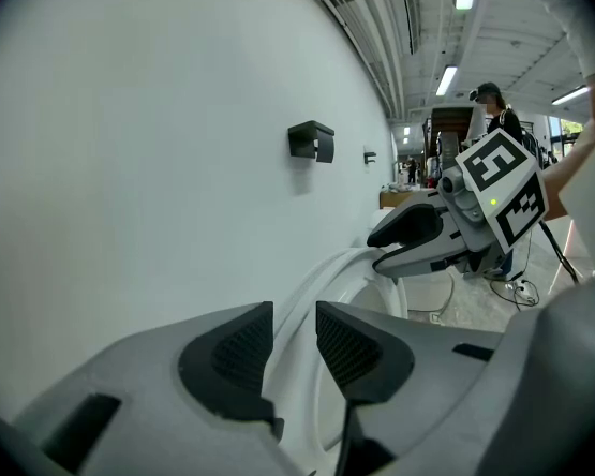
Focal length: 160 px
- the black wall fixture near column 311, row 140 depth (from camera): 481 mm
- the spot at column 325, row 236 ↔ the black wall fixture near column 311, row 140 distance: 460 mm
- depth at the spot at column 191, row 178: 283 mm
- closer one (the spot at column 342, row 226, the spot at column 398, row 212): the spot at column 398, row 212
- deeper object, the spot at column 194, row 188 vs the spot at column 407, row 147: the spot at column 407, row 147
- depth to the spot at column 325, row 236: 806 mm
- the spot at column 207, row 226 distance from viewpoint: 329 mm
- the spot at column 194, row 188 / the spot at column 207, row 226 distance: 88 mm
